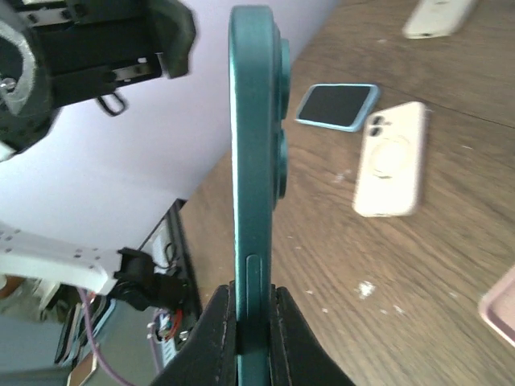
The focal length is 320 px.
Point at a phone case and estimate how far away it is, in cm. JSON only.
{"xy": [387, 192], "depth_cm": 36.8}
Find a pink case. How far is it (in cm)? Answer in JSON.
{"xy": [497, 303], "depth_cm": 25.6}
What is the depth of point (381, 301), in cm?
33.1
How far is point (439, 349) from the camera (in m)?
0.275
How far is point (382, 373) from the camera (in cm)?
30.1
